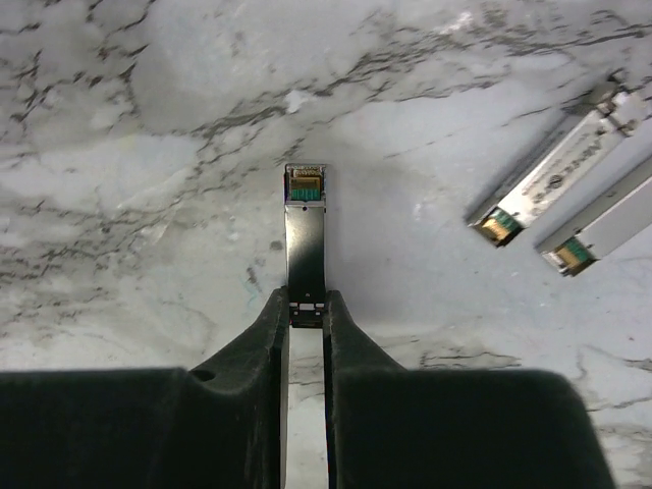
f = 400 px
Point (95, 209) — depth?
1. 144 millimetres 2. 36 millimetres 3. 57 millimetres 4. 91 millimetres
1
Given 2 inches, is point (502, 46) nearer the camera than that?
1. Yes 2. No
2
